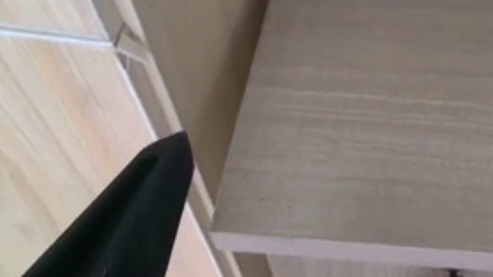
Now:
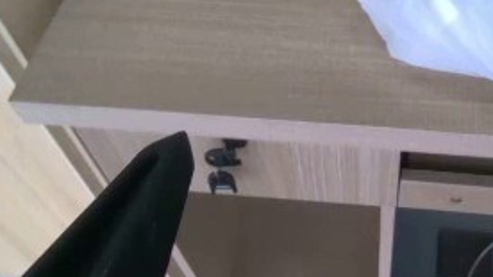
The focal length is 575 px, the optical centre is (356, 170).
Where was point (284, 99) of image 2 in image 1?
out of view
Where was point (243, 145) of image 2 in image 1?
[465, 276]
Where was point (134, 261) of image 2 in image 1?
on the gripper
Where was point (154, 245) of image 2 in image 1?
on the gripper
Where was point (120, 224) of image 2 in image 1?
on the gripper
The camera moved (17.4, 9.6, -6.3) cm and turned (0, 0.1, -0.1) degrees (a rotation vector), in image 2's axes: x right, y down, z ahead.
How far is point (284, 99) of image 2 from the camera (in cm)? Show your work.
In image 1: out of view, so can't triangulate
Estimated depth: about 45.4 cm
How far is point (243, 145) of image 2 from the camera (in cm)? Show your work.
In image 1: (465, 276)
Lens distortion: small
Corrected for the turn = (465, 276) rotated by (0, -0.1, 0.1) degrees = (464, 276)
Parallax in x = 464 - 243 = 221 px
Pixels from centre = 464 - 356 = 108 px
Depth = (focal length * move right - pixels from centre * move ahead) / parallax = (575 * 17.4 - 108 * (-6.3)) / 221 = (10005 - (-680.4)) / 221 = 10685.4 / 221 = 48.4 cm
